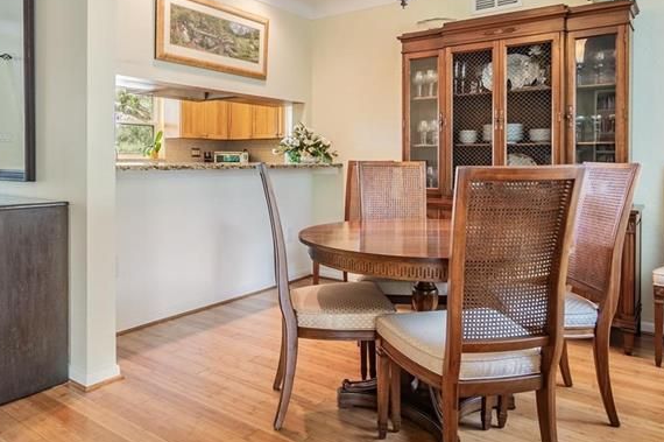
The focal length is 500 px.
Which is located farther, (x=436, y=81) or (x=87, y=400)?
(x=436, y=81)

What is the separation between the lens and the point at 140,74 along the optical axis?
122 inches

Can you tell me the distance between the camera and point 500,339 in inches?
65.6

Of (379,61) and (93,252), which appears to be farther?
(379,61)

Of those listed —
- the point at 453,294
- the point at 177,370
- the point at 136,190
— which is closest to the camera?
the point at 453,294

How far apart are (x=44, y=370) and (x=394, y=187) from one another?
6.88 feet

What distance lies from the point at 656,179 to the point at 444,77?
4.81ft

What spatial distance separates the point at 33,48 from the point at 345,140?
2766 mm

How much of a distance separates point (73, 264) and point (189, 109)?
11.4 ft

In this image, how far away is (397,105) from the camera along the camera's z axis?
170 inches

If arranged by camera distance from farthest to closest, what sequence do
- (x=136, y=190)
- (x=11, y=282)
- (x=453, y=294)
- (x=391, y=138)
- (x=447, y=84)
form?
(x=391, y=138), (x=447, y=84), (x=136, y=190), (x=11, y=282), (x=453, y=294)

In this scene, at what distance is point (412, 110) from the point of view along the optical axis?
3.95 meters

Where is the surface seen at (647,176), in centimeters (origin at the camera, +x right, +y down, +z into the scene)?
(198, -30, 343)

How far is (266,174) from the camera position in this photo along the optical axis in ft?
6.81

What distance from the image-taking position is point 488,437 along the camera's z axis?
2156 mm

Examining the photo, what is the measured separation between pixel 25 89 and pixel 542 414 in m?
2.71

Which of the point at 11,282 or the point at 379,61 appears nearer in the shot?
the point at 11,282

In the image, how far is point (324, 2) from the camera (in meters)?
4.51

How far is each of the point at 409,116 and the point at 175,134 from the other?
2907 mm

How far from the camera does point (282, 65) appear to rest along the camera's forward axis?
4.37 meters

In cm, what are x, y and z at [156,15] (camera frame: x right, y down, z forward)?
(-118, -138, 317)

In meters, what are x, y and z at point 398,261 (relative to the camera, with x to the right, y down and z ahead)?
(0.22, 0.13, 1.77)

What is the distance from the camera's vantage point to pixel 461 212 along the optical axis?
5.04ft
